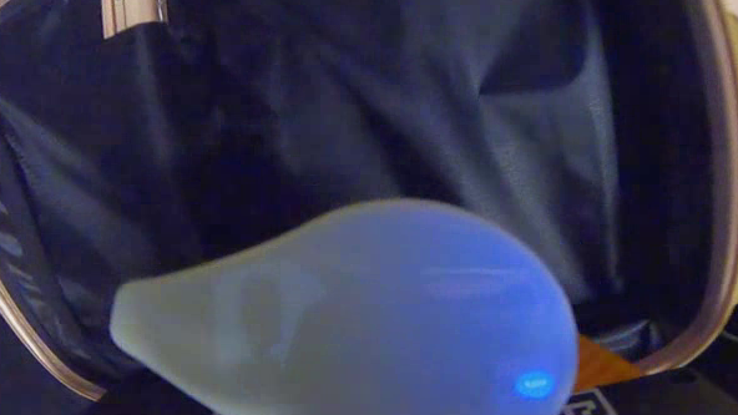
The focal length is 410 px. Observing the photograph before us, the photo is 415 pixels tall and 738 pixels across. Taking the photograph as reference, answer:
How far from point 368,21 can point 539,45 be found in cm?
8.3

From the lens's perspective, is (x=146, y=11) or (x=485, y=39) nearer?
(x=146, y=11)

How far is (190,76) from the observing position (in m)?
0.157

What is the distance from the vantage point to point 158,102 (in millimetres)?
143

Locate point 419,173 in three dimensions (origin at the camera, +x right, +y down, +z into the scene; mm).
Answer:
(25, -19, 198)

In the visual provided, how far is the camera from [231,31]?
0.174 m

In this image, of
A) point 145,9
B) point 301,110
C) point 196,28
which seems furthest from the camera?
point 301,110

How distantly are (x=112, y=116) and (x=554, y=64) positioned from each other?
20.5 cm

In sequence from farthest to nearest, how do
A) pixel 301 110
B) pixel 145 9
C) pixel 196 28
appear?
1. pixel 301 110
2. pixel 196 28
3. pixel 145 9

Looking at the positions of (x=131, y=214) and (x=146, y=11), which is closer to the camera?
(x=146, y=11)

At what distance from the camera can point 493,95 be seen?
0.180m

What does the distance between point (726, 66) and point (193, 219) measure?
22.2cm

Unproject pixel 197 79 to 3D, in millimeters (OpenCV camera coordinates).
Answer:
(-80, -61, 163)

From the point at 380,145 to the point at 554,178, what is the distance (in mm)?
92

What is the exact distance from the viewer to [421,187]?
201 mm

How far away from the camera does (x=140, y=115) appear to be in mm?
143

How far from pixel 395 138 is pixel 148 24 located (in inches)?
5.06

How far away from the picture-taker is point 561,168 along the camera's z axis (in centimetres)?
19.2

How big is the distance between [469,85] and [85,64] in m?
0.185

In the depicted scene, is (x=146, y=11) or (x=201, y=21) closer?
(x=146, y=11)

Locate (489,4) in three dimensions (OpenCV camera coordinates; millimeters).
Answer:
(54, -105, 158)

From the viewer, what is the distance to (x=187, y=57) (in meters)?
0.155

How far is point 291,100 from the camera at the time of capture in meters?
0.190
